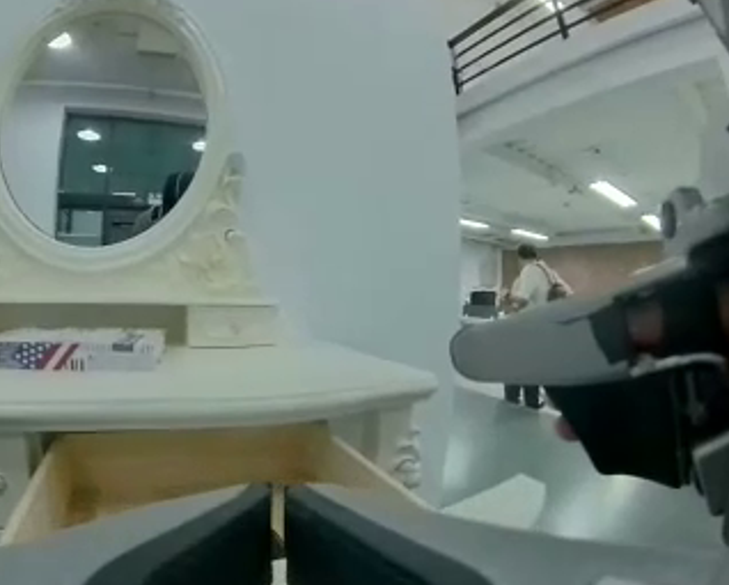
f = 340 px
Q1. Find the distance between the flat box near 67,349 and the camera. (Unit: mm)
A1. ~323 millimeters

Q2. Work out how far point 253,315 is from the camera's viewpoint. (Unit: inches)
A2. ~24.2 inches

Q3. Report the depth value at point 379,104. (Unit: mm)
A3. ~1000 millimeters

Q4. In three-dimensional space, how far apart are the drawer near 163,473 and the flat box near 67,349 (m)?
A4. ~0.201 meters

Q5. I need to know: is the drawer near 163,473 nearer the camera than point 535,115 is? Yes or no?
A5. yes

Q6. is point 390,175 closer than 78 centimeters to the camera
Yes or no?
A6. no

